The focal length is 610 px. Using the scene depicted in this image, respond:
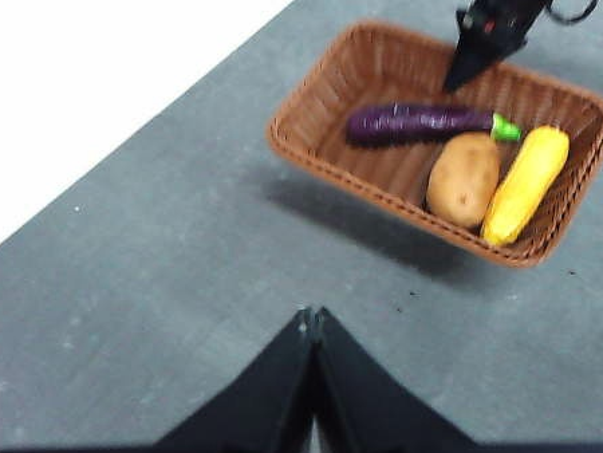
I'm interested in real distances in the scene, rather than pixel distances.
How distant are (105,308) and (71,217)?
0.178 m

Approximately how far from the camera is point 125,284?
2.449ft

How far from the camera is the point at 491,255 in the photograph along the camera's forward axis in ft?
1.719

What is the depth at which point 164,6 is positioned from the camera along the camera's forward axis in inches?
35.12

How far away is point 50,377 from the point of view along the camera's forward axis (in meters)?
0.683

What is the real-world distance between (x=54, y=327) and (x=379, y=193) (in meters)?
0.422

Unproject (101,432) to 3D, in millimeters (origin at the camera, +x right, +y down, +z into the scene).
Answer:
(-201, 207, 627)

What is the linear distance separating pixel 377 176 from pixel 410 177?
37 mm

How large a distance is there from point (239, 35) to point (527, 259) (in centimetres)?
69.6

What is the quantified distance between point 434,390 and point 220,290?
0.881ft

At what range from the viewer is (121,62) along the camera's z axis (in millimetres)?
874

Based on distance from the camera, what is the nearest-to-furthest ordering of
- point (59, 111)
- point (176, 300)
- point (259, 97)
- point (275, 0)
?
1. point (176, 300)
2. point (59, 111)
3. point (259, 97)
4. point (275, 0)

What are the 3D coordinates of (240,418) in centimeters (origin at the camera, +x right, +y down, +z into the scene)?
(-0.8, 2.6, 8.5)

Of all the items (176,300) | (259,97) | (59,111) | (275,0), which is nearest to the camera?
(176,300)

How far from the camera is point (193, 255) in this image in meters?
0.754

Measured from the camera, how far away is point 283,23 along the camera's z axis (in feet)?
3.447

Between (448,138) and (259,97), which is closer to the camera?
(448,138)

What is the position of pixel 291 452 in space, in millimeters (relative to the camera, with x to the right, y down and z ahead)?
(-2, 37, 103)

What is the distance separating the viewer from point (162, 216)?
0.809 m

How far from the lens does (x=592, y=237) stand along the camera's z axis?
2.133ft

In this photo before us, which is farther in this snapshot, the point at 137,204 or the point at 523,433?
the point at 137,204

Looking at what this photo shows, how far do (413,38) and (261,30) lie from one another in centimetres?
45.9

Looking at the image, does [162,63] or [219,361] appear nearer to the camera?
[219,361]
